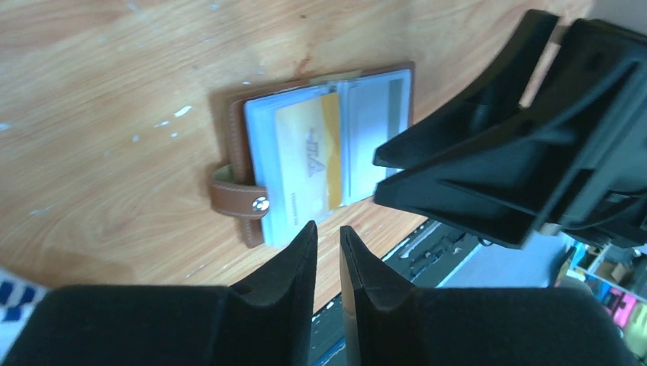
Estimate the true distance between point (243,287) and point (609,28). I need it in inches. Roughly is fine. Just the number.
7
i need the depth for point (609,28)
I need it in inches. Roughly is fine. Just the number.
5
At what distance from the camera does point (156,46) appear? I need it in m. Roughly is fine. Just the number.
0.15
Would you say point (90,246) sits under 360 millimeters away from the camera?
yes
